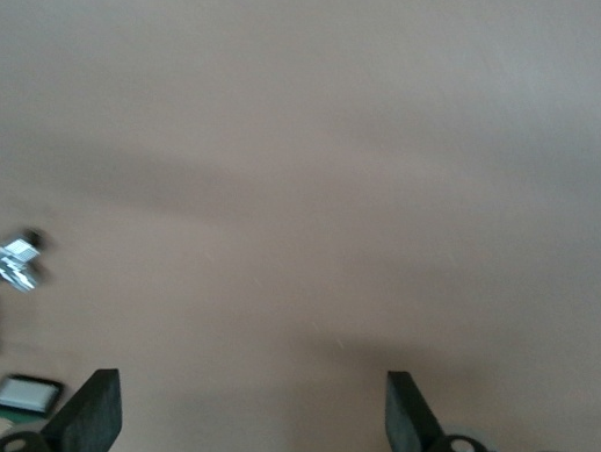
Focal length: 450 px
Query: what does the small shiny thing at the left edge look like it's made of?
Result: metal, or something with a metallic finish
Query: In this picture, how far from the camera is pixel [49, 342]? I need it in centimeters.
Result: Around 36.3 centimeters.
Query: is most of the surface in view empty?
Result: yes, mostly bare
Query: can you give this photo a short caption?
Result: gripper over a mostly bare surface
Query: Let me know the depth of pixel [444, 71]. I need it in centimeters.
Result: Around 29.1 centimeters.
